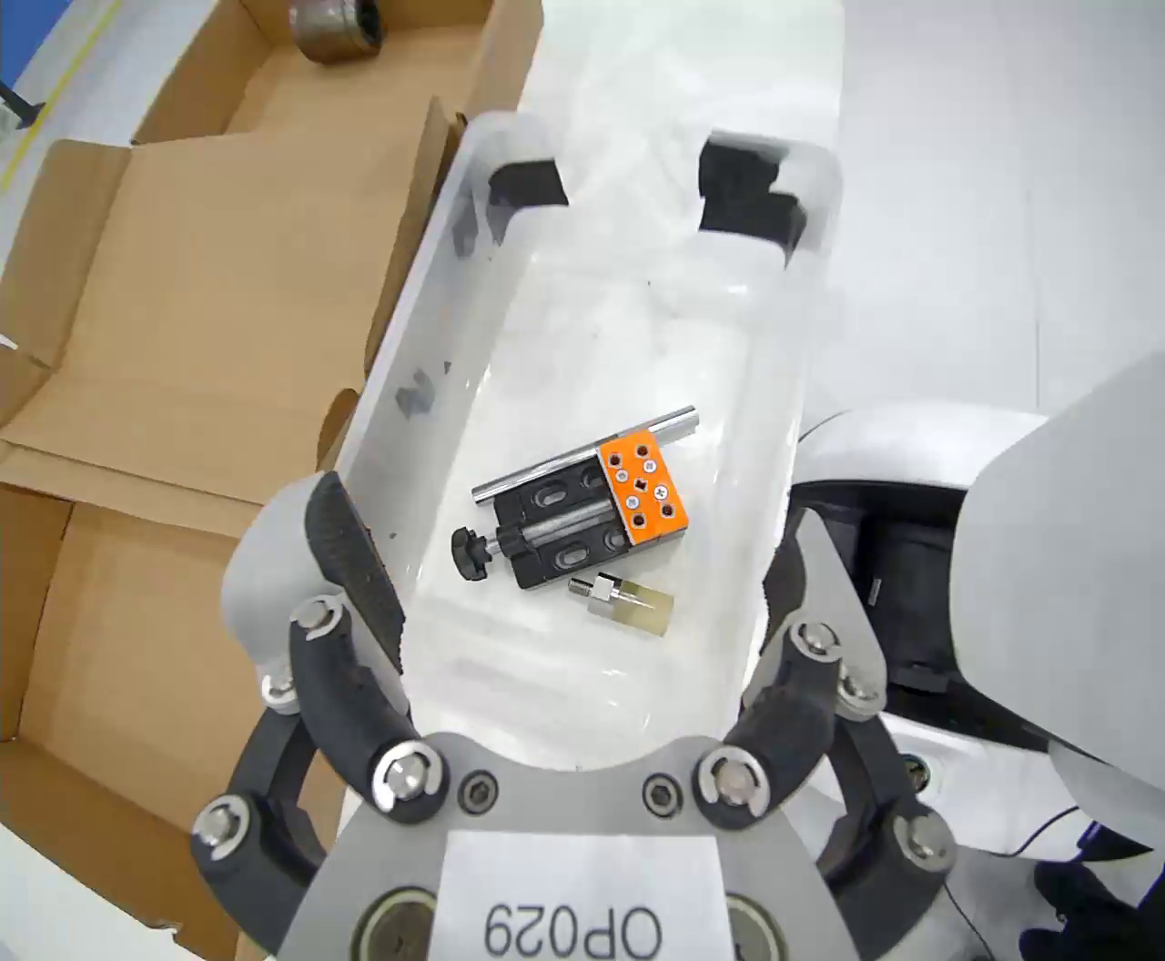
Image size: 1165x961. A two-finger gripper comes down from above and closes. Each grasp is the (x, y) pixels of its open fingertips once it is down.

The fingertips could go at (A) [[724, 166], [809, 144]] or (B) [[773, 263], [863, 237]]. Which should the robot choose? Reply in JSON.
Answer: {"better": "B", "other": "finger_hits_object"}

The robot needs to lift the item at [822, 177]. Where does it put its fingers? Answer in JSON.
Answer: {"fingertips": [[681, 188], [841, 238]]}

